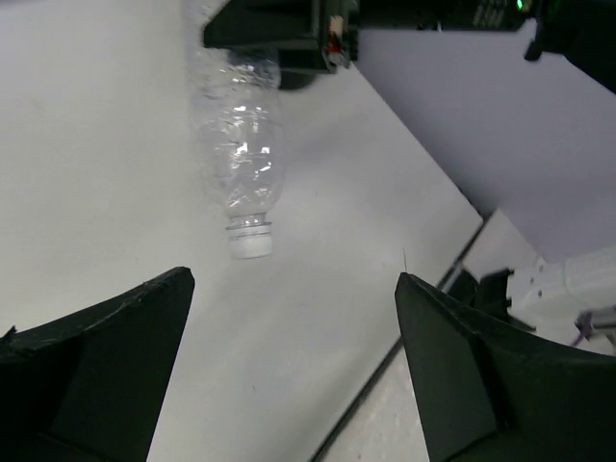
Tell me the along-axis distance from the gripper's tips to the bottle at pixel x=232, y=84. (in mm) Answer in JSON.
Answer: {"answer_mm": 148}
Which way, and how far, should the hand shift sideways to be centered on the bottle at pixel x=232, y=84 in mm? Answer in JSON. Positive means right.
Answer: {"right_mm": -44}
